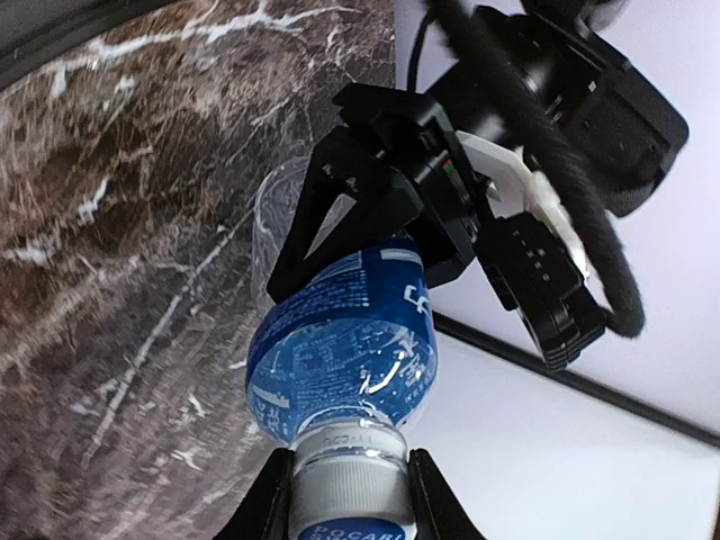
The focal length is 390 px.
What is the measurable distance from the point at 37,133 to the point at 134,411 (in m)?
0.23

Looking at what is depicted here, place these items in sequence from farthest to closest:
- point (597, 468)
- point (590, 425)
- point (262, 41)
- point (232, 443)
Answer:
point (590, 425)
point (597, 468)
point (232, 443)
point (262, 41)

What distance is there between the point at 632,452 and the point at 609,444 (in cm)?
6.7

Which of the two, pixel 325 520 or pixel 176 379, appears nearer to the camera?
pixel 325 520

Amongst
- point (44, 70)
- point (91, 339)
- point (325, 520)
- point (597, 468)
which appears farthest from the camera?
point (597, 468)

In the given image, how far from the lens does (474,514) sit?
596 millimetres

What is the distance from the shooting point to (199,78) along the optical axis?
21.9cm

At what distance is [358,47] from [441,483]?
0.39 meters

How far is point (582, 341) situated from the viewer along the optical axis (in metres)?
0.10

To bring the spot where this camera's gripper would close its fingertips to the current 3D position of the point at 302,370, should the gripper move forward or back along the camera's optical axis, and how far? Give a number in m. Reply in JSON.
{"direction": "forward", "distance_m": 0.025}

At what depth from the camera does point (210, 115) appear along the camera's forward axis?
0.790 feet

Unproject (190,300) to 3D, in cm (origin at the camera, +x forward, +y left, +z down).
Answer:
(29.5, 12.9, 2.4)

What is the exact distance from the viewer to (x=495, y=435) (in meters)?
0.69

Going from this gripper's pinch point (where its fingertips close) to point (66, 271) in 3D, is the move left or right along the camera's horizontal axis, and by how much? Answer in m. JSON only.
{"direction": "left", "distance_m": 0.168}

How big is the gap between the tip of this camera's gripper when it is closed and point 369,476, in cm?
2.3

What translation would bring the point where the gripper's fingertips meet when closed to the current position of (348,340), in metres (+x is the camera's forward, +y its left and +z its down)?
(0.024, 0.001, -0.031)

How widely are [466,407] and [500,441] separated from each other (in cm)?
10.2

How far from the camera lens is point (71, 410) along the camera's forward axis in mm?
214

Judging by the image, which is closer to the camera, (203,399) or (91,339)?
(91,339)

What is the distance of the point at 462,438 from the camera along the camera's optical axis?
2.286ft

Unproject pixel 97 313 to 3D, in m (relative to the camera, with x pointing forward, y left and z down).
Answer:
(0.217, 0.167, 0.028)

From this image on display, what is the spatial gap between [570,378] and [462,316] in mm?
288

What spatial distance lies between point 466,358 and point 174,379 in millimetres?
658

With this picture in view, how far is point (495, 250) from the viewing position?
121 mm

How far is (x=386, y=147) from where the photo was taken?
150mm

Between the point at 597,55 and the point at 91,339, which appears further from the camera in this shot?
the point at 91,339

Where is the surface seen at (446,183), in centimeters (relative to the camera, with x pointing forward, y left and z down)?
(14.8, -3.9, -3.5)
